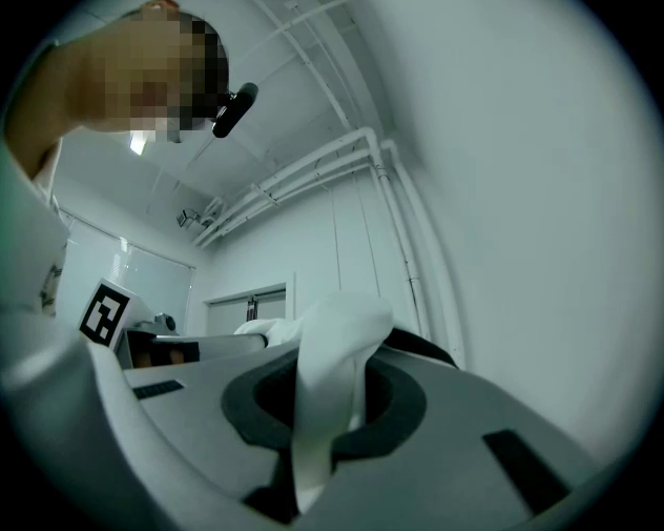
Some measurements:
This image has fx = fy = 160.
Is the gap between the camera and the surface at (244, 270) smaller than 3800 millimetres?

yes

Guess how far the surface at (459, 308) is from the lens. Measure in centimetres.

81.6 centimetres

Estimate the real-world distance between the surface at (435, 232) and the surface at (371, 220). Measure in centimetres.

52.9 centimetres

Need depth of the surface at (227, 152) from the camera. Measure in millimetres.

1746 millimetres

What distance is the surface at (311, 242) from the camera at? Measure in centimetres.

156.3 centimetres

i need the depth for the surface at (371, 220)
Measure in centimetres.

131.6 centimetres

